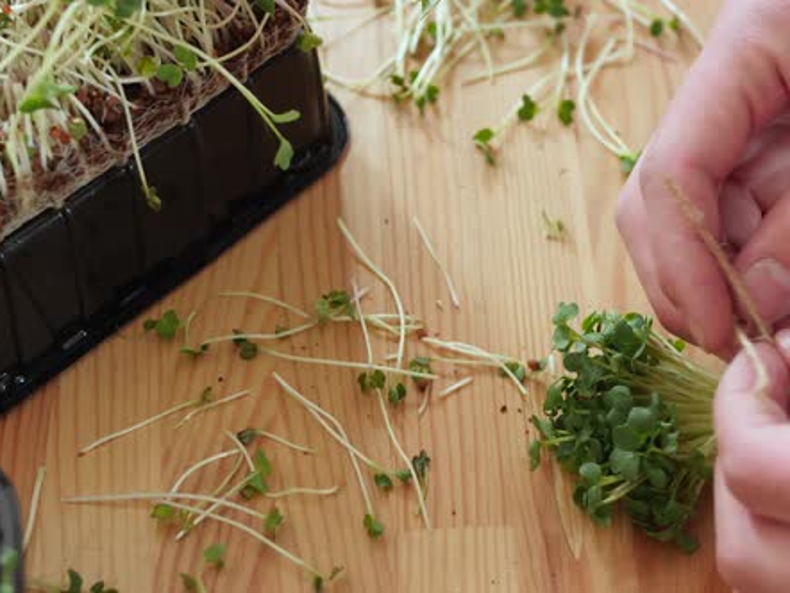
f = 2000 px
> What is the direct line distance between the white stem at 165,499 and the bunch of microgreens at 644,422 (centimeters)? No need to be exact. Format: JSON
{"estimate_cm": 14}
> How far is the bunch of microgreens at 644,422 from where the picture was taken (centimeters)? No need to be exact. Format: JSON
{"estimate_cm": 56}
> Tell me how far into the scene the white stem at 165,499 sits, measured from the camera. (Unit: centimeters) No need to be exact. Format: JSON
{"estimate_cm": 59}
